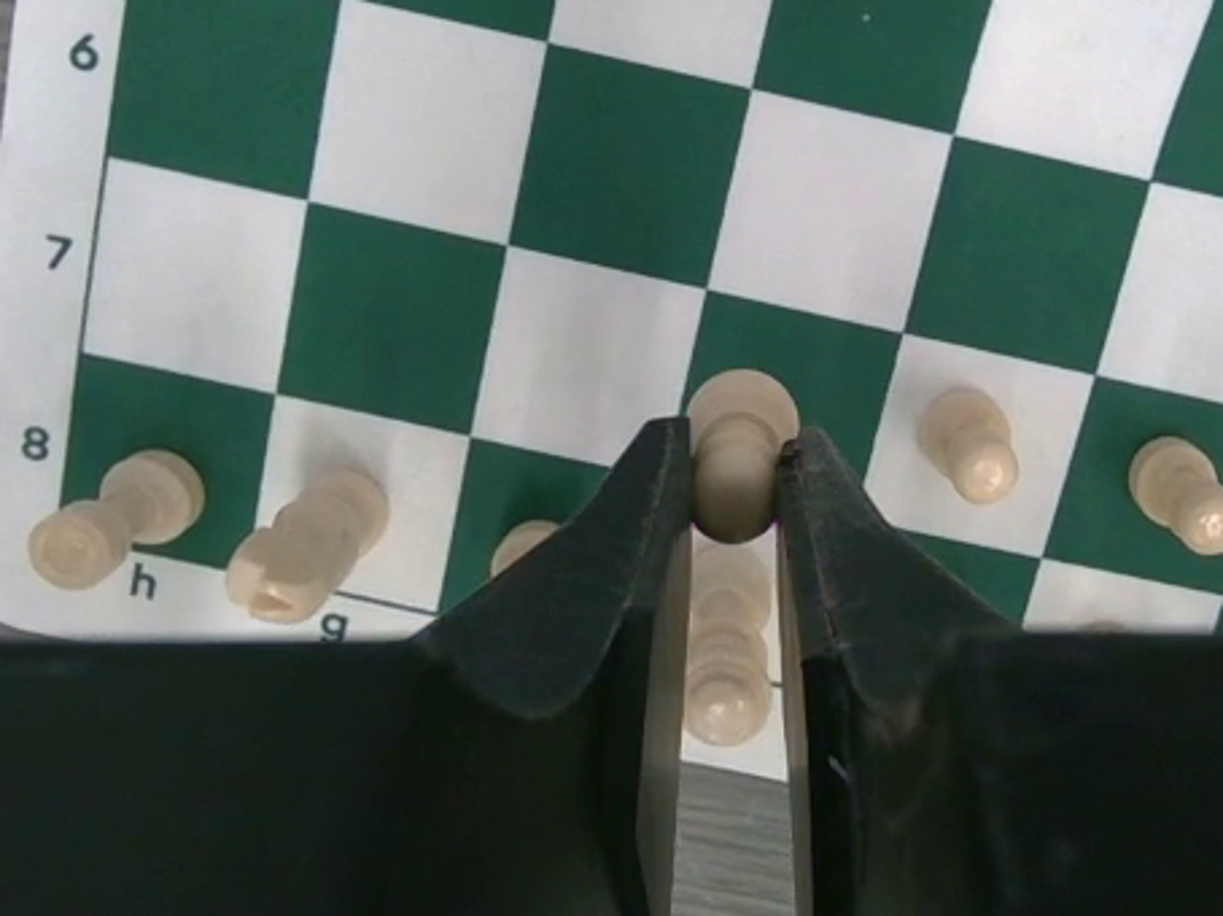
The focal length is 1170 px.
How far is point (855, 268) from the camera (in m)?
0.213
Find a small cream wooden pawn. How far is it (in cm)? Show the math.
Position in the image: (144, 510)
Edge pixels: (33, 566), (196, 471)
Size in pixels = √((196 − 33)² + (566 − 471)²) = 189 px
Real size ≈ 3.1 cm
Depth = focal length × real size / size in pixels = 1170 × 3.1 / 189 = 19.2 cm
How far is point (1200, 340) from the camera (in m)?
0.216
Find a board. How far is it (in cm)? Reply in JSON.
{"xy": [1208, 47], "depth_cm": 20.5}
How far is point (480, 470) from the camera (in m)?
0.220
